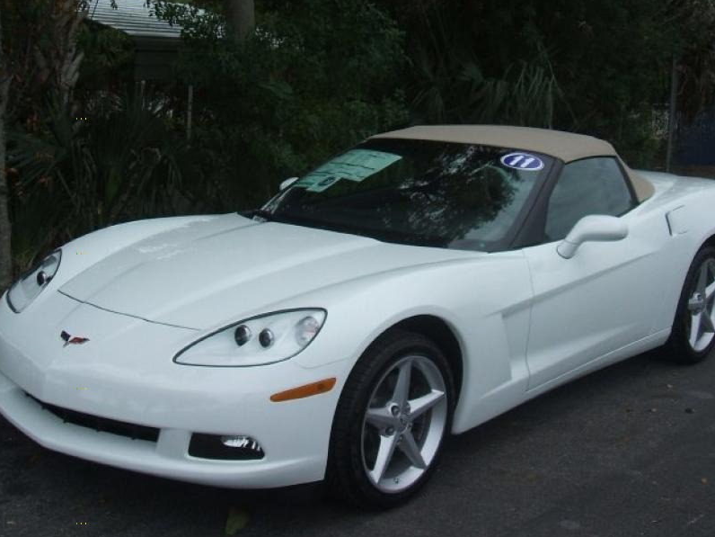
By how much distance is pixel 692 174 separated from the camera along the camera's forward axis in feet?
56.5

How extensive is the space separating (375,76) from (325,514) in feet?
16.5

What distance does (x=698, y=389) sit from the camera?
5485 mm

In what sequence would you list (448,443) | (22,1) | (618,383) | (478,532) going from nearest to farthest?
(478,532) < (448,443) < (618,383) < (22,1)

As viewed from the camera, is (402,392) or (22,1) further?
(22,1)

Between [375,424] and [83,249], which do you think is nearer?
[375,424]

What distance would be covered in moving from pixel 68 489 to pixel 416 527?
138cm

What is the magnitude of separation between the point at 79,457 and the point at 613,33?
32.3 ft

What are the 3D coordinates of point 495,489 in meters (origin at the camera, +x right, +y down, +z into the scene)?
(0.56, 0.90, 4.12)

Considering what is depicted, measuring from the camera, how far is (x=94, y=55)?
898 cm

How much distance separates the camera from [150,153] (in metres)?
7.53

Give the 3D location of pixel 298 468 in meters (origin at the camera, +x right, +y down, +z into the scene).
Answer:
(-0.20, 0.69, 3.50)

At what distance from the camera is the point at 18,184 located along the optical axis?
278 inches

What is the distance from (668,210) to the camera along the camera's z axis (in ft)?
18.0

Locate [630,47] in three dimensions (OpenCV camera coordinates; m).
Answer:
(3.24, -2.63, 12.07)

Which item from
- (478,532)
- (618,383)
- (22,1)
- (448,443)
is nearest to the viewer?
(478,532)

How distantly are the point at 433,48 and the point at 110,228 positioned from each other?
7108 mm

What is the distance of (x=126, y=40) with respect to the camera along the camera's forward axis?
41.0 feet

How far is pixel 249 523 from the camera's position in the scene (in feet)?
12.3

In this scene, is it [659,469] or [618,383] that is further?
[618,383]

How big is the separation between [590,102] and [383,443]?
9.18m

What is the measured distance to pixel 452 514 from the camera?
3.89 metres

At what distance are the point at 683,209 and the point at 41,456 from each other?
11.8 feet
